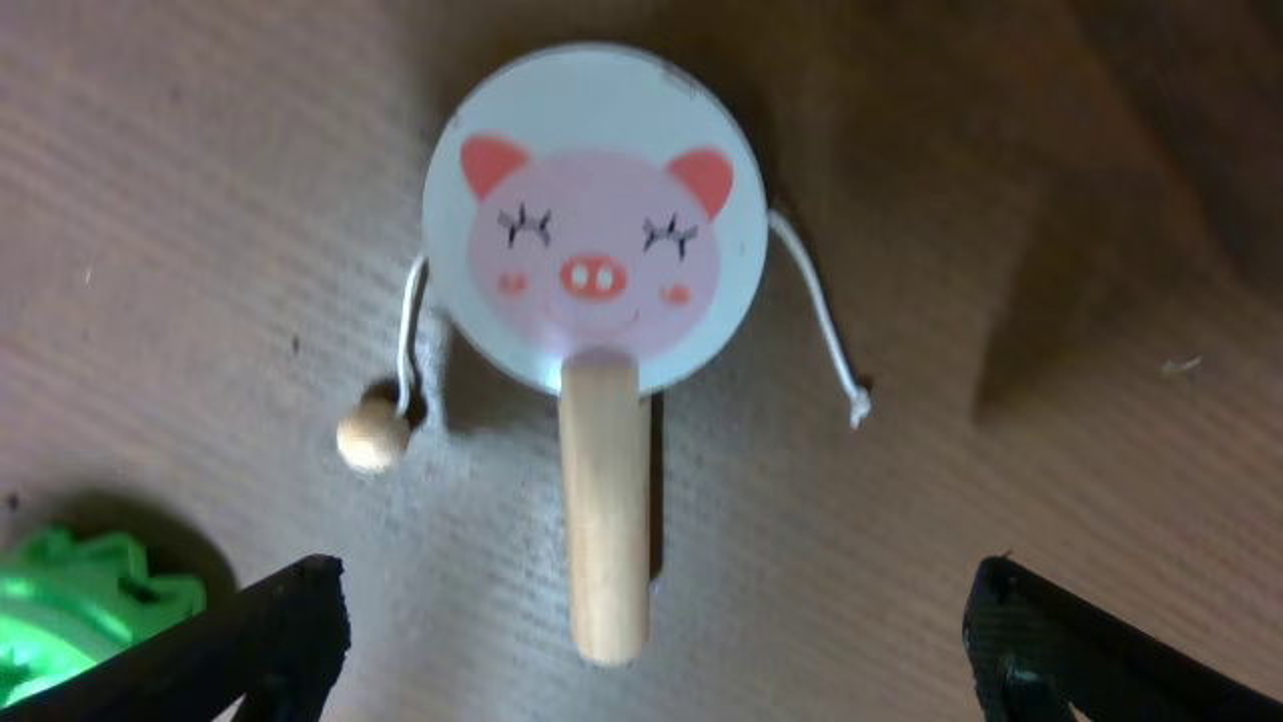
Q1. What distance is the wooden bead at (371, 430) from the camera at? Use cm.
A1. About 11.2 centimetres

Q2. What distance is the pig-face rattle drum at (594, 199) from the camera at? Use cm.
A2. About 9.0 centimetres

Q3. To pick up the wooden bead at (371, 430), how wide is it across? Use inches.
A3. About 0.5 inches

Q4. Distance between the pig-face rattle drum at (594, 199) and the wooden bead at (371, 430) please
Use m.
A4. About 0.057 metres

